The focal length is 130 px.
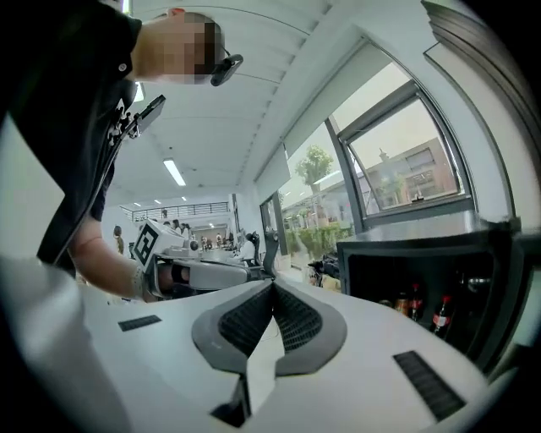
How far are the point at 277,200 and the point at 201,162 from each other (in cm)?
195.6

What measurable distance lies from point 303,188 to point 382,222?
43.93 inches

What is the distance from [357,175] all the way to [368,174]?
0.103 m

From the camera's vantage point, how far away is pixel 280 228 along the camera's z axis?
241.8 centimetres

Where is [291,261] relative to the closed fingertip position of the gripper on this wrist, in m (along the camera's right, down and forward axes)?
(0.358, 0.774, 2.146)

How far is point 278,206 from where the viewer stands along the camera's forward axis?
2.478 m

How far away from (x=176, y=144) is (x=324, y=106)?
2413 millimetres

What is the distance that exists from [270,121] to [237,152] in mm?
1158

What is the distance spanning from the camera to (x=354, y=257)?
30.0 centimetres

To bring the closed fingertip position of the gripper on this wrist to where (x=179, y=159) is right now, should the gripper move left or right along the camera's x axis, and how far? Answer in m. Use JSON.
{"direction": "left", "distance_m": 1.962}

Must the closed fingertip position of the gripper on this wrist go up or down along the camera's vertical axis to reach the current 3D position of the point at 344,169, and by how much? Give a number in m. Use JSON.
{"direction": "up", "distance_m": 0.490}

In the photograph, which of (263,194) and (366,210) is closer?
(366,210)

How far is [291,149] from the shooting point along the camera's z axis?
1.727 metres

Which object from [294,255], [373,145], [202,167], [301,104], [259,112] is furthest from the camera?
[202,167]

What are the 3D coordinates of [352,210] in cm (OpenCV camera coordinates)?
(71.9, -5.9, 103.8)

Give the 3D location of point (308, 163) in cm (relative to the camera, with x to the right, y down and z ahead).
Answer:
(48.3, -69.6, 156.5)

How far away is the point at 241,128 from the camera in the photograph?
190.3cm

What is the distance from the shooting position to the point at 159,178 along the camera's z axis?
2.513 metres

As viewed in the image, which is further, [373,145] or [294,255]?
[294,255]

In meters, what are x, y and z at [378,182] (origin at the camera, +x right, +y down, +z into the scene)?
(0.932, -0.303, 0.910)

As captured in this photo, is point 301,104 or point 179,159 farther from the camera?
point 179,159

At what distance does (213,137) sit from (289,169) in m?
1.477

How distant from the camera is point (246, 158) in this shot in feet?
9.269

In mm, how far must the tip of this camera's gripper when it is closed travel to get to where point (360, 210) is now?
1185

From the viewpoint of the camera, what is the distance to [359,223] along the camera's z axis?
98.3cm

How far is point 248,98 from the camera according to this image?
1.350m

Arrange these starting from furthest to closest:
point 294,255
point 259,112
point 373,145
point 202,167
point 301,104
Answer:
point 202,167 > point 294,255 > point 259,112 > point 301,104 > point 373,145
